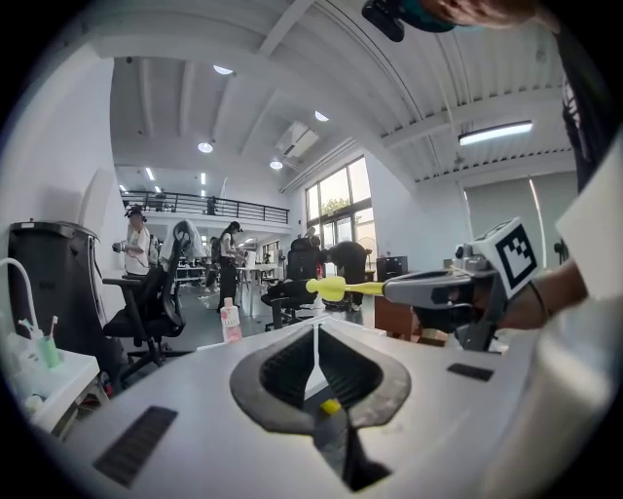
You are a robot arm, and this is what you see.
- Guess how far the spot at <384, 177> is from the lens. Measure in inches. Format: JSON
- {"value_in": 146.2}
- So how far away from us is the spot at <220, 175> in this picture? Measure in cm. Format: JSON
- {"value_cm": 532.3}
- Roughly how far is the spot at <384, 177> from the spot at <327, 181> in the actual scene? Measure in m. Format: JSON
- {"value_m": 2.601}
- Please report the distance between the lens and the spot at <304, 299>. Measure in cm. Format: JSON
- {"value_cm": 149.6}
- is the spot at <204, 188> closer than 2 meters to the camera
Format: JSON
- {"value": false}
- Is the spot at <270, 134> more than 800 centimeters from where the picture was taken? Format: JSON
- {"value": false}
